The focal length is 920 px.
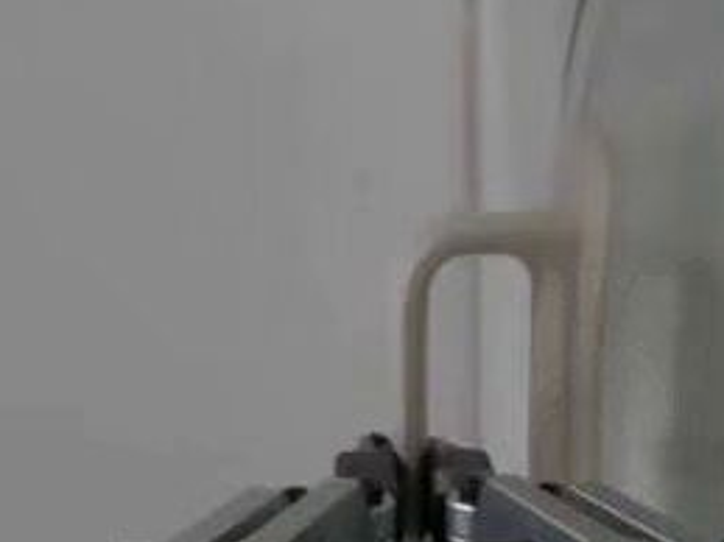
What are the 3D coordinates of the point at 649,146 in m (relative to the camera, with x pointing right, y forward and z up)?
(0.078, 0.248, 0.034)

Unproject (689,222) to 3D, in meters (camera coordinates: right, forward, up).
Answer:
(0.080, 0.225, 0.012)

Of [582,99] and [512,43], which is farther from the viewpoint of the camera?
[512,43]

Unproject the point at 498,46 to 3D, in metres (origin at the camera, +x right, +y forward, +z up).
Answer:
(0.070, 0.468, 0.115)

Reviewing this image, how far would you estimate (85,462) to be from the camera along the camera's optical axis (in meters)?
0.58

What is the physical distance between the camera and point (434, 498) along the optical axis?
227mm

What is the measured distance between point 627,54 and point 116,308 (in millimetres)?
388

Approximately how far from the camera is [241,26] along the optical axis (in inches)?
20.98

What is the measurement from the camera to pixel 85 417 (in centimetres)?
57.2

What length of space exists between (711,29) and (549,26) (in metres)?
0.17

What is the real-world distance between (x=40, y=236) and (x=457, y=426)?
0.28m

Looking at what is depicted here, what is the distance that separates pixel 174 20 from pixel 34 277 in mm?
176

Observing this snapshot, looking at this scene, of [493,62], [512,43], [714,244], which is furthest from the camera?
[493,62]

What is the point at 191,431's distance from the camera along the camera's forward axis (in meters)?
0.57

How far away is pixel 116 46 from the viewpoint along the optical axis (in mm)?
533

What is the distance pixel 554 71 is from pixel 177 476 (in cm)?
35.8

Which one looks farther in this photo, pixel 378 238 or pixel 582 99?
pixel 378 238

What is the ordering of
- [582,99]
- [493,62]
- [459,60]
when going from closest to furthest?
1. [582,99]
2. [493,62]
3. [459,60]

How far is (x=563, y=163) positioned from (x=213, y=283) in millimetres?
278

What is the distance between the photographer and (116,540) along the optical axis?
586mm

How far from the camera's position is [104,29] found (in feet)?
1.74

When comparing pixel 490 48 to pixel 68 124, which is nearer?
pixel 490 48

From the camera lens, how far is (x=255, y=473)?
579 mm
